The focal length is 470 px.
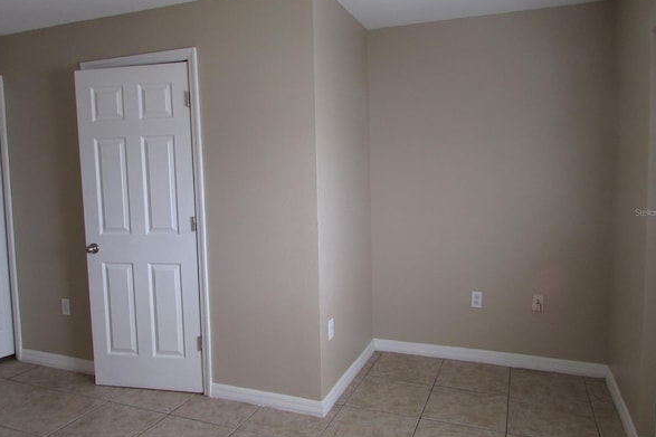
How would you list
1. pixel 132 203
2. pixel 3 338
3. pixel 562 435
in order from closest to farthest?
1. pixel 562 435
2. pixel 132 203
3. pixel 3 338

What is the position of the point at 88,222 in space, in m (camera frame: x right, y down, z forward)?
(-1.54, 0.03, 3.02)

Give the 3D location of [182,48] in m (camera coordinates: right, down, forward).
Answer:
(-0.86, -1.01, 2.78)

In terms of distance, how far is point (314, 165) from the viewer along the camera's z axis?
257 cm

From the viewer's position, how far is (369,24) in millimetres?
3265

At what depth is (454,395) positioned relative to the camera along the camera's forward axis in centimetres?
288

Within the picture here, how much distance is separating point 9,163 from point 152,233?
4.70 ft

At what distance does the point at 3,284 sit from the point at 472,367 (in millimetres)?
3446

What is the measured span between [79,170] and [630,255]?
3.38 meters

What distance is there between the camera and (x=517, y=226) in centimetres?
319

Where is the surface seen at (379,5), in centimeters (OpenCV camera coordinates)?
(31, -130, 289)

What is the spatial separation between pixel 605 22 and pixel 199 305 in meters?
3.01

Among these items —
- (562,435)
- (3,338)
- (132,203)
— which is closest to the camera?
(562,435)

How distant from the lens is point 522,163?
3.14m

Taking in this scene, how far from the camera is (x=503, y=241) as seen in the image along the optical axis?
10.6 feet

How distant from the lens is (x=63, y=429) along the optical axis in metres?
2.56

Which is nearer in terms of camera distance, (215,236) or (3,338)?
(215,236)

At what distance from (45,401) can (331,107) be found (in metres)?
2.50

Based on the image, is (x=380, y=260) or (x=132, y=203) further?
(x=380, y=260)

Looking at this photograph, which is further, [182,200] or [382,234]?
[382,234]

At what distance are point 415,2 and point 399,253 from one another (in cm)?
168

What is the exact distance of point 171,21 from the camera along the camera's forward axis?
2.80 meters

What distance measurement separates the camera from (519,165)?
10.3 ft
